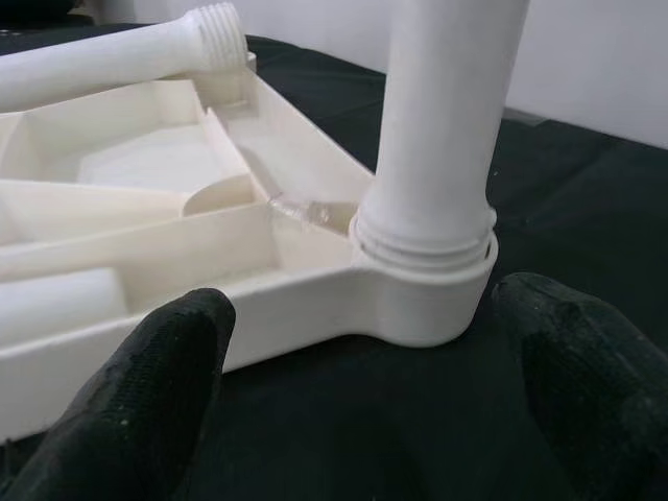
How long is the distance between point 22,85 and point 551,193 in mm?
379

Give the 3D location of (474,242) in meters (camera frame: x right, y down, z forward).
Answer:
(0.048, -0.004, 0.154)

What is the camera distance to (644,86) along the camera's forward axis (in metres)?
0.335

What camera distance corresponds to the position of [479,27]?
116 mm

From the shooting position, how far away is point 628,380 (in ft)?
0.201

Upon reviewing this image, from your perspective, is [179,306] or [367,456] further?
[367,456]

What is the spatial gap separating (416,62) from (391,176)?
38 millimetres

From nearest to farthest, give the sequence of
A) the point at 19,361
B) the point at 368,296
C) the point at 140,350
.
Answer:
1. the point at 140,350
2. the point at 19,361
3. the point at 368,296

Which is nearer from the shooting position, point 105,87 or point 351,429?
point 351,429

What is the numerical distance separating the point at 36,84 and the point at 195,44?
124 millimetres

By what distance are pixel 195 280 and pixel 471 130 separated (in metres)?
0.132

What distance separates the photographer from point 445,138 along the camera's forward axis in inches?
5.23

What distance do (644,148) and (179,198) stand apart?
36.4 cm

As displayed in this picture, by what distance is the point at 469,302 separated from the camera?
16.4 centimetres

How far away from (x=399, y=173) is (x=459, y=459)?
0.310ft

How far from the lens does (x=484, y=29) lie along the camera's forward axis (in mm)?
117

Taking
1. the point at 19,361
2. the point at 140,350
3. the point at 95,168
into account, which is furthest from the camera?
the point at 95,168

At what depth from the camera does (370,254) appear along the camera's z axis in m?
0.158

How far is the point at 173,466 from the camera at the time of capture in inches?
2.68

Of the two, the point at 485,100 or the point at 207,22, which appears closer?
the point at 485,100

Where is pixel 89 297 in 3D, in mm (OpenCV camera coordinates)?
(-92, 17, 156)

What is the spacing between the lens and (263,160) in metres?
0.307

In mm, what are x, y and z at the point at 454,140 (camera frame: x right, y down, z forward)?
(36, -35, 133)
